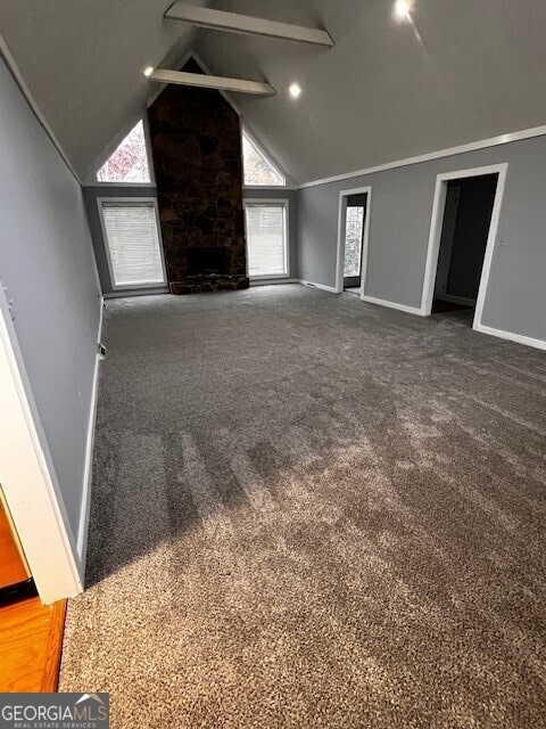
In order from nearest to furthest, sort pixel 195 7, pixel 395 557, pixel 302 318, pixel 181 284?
pixel 395 557 < pixel 195 7 < pixel 302 318 < pixel 181 284

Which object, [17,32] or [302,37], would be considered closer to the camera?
[17,32]

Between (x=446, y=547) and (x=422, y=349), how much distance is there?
2665 millimetres

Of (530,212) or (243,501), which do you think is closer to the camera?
(243,501)

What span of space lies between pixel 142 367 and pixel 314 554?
2.54 m

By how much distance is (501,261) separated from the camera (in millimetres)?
3908

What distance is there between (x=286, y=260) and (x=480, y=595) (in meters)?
7.69

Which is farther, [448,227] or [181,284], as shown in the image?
[181,284]

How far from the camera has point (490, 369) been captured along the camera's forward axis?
3.13 m

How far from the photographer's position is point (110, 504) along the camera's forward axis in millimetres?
1627

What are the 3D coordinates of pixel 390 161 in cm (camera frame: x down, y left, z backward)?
(-298, -173, -503)

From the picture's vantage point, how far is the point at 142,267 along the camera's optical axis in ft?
23.1

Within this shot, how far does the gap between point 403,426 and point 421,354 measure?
61.1 inches

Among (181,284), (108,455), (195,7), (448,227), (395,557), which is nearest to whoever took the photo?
(395,557)

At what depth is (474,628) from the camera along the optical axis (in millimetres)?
1079

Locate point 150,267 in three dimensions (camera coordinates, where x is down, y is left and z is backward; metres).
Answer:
(-2.02, 2.54, -7.11)

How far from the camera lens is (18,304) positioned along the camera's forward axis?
115 cm

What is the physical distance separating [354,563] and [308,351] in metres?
2.56

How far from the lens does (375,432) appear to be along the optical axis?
2170mm

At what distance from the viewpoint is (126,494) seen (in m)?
1.68

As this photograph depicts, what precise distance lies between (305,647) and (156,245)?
7301 millimetres

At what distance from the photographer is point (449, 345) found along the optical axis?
12.5 feet

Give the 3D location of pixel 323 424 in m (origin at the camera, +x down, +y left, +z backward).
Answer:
(0.40, -0.34, -2.28)
